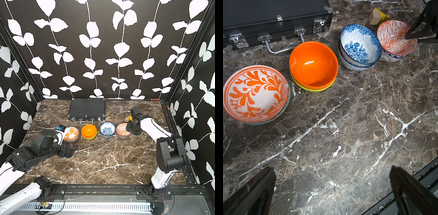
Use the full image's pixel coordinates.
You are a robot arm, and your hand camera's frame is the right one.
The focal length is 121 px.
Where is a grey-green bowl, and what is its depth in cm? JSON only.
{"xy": [285, 106], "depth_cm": 24.3}
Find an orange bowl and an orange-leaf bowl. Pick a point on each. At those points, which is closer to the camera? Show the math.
Orange bowl: at (313, 63), depth ≈ 30.9 cm
Orange-leaf bowl: at (255, 93), depth ≈ 26.8 cm
Compare the depths: 26.8 < 30.9
Closer to the camera: orange-leaf bowl
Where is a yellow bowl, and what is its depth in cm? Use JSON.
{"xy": [311, 88], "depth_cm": 26.5}
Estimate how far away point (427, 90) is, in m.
0.408
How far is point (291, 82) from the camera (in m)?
0.320
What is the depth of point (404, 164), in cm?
32.0
